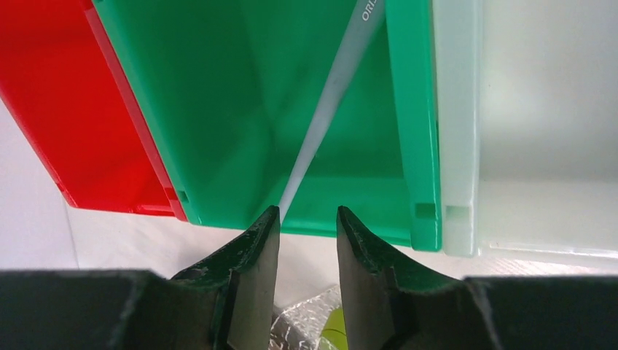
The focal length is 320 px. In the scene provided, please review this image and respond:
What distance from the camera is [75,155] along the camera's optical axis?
21.5cm

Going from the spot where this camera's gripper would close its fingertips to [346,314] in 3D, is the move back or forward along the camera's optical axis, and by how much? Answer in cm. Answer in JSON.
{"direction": "back", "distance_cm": 4.2}

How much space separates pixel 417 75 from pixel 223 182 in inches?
4.75

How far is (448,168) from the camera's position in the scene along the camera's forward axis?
0.308 ft

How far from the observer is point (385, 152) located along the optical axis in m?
0.183

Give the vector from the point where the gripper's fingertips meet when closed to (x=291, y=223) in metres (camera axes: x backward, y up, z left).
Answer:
(-0.032, -0.011, 0.010)

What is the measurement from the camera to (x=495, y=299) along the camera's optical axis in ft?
0.106

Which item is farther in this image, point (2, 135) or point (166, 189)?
point (2, 135)

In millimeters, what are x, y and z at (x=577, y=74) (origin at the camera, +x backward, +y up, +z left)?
(-131, 43, -112)

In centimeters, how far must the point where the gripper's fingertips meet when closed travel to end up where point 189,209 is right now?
6.1

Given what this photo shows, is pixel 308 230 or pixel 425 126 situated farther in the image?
pixel 308 230

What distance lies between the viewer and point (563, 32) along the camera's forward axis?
0.417ft

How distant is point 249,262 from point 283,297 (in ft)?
0.781

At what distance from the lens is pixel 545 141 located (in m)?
0.148

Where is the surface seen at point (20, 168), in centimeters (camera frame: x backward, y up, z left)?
(-33.2, 0.8, 31.1)

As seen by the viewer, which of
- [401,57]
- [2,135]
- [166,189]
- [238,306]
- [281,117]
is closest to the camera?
[238,306]

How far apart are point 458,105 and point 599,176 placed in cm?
11.4

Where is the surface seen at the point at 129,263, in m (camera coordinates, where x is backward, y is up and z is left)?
(-0.415, -0.118, 0.242)

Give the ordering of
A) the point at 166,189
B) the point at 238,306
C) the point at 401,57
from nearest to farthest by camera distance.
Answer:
the point at 238,306, the point at 401,57, the point at 166,189

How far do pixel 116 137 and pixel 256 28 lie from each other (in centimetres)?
14.1

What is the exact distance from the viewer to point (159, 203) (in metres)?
0.240

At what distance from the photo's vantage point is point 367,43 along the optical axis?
141 millimetres

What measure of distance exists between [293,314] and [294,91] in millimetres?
217

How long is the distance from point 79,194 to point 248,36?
0.162 meters

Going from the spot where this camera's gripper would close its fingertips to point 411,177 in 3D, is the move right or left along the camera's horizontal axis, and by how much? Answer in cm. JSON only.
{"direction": "right", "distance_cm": 3.3}

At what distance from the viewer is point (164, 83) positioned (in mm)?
140

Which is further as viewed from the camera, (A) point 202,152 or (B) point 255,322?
(A) point 202,152
